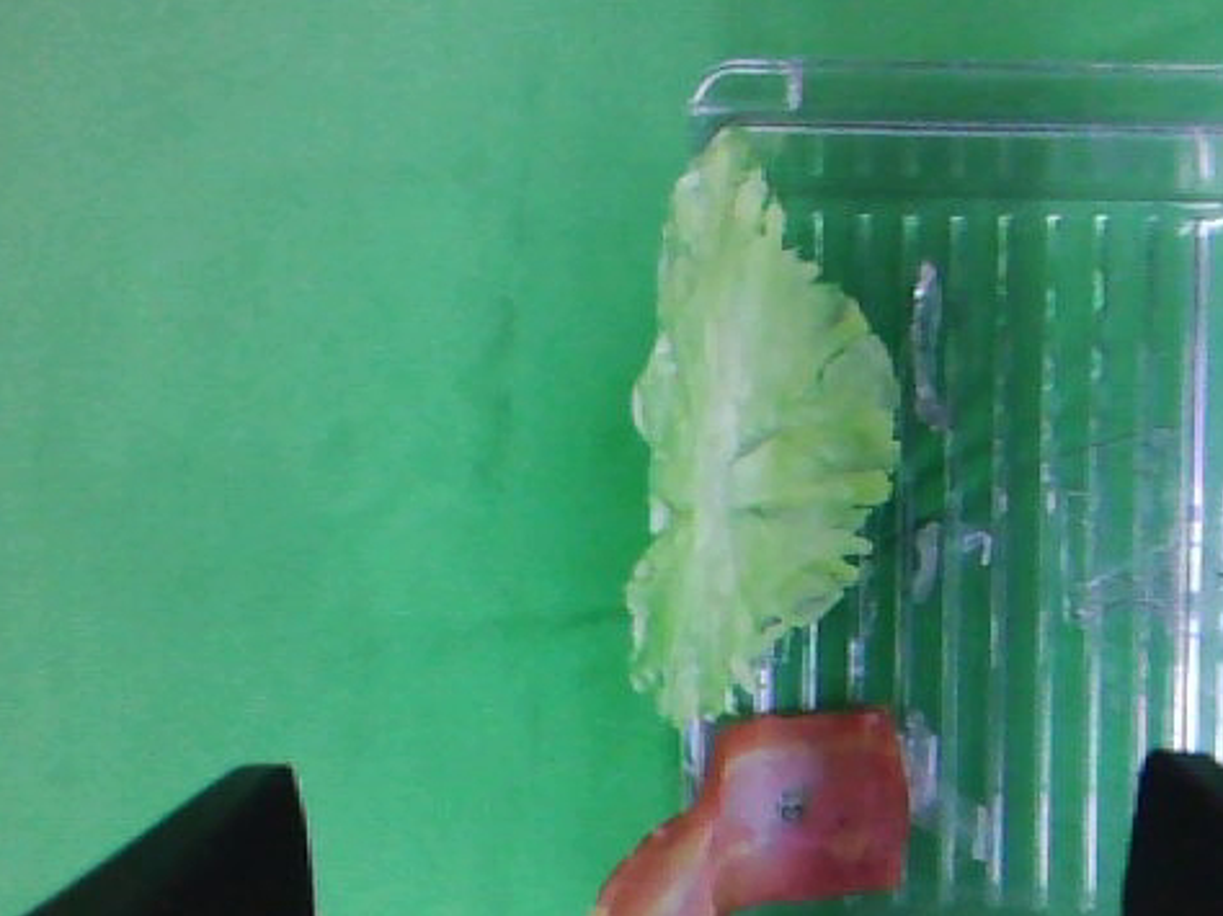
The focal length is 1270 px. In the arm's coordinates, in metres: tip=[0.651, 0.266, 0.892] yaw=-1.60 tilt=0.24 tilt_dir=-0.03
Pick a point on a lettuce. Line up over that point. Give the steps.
Lettuce: at (767, 388)
Where the gripper would land: (703, 622)
Error right in the picture ≈ 0.013 m
Error up in the picture ≈ 0.039 m
Picture right, in the arm's axes = (cos(yaw), sin(yaw)) = (cos(-1.60), sin(-1.60)) = (-0.029, -1.000)
Picture up, in the arm's axes = (-sin(yaw), cos(yaw)) = (1.000, -0.029)
Move = error right × picture right + error up × picture up = 0.013 × (-0.029, -1.000) + 0.039 × (1.000, -0.029) = (0.039, -0.014) m
Target = tip + move = (0.651, 0.266) + (0.039, -0.014) = (0.690, 0.252) m
Length of the move = √(0.039² + (-0.014)²) = 0.041 m
Lined up already (within 0.02 m)? 0.041 ≥ 0.02, so no
